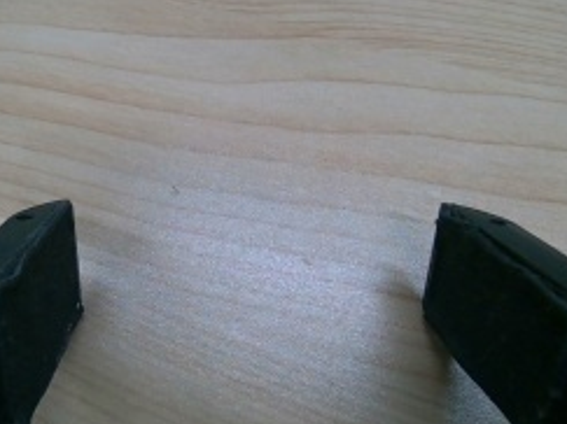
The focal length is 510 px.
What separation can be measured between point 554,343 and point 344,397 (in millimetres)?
42

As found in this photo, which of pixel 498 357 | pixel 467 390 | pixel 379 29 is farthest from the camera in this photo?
pixel 379 29

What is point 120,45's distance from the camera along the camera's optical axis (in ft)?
0.442

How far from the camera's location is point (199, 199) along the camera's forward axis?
0.115 m

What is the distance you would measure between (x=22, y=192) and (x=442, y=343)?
0.316ft

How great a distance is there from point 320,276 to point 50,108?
0.079m

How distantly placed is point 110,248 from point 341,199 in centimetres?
5.3

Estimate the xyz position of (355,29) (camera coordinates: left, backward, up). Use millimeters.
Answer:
(-20, -148, 52)

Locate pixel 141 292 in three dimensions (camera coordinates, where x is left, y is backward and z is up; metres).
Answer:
(0.030, -0.102, -0.017)

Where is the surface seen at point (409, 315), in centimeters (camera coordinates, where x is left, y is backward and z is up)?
(-2.5, -10.8, -2.1)

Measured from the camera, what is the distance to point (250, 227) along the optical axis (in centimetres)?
11.3

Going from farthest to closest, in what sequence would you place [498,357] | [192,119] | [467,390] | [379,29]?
[379,29], [192,119], [467,390], [498,357]

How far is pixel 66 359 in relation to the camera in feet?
0.308

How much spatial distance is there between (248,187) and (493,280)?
0.188 ft

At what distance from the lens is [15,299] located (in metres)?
0.062

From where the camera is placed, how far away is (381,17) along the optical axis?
15.2cm

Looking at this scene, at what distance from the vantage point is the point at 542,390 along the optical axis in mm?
70

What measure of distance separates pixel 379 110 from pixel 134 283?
2.96 inches

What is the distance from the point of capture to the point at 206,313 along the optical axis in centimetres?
10.2

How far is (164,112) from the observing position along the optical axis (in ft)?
0.411

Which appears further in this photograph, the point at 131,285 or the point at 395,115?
the point at 395,115

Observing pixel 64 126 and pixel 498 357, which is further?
pixel 64 126
